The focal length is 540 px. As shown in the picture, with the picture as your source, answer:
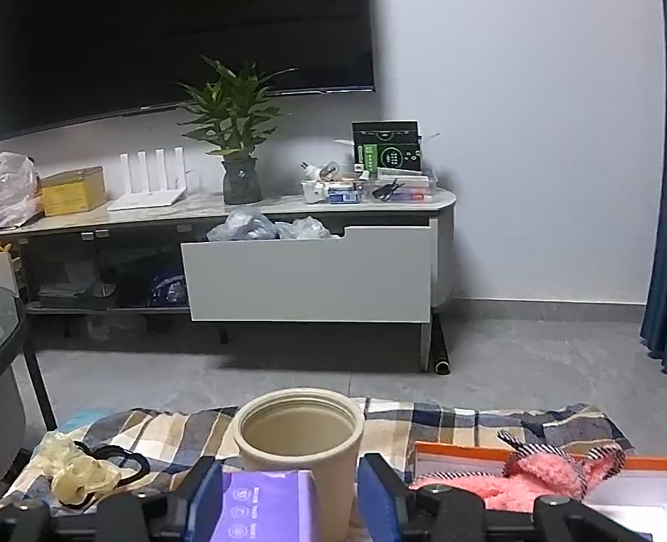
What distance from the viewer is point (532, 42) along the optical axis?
145.4cm

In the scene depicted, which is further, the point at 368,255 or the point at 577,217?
the point at 577,217

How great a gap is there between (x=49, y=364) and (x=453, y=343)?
4.197ft

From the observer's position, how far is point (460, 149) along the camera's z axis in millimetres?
1595

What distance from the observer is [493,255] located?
169.1 cm

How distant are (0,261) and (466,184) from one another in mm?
1448

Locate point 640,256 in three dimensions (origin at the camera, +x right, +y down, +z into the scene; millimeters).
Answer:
(1036, -77, 1599)

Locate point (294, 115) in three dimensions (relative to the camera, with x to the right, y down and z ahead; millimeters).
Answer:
(-114, -484, 1611)

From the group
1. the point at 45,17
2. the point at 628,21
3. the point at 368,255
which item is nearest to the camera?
the point at 368,255

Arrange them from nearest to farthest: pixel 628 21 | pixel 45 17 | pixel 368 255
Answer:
1. pixel 368 255
2. pixel 628 21
3. pixel 45 17

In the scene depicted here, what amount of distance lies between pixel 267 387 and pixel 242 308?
0.748ft

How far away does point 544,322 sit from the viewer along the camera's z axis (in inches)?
67.09

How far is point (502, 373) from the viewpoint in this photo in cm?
140.0

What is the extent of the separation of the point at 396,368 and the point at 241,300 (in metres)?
0.469

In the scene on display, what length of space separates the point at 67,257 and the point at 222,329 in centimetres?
53.3

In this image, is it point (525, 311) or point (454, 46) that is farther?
point (525, 311)

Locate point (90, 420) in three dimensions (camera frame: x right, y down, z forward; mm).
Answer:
(-260, 156, 516)

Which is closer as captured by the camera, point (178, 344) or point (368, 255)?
point (368, 255)

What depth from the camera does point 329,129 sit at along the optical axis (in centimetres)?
161.8

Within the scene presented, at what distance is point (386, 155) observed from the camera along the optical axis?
5.008 feet

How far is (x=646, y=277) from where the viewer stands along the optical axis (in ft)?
5.311

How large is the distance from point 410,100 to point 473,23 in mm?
319

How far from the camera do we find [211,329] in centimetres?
173.1
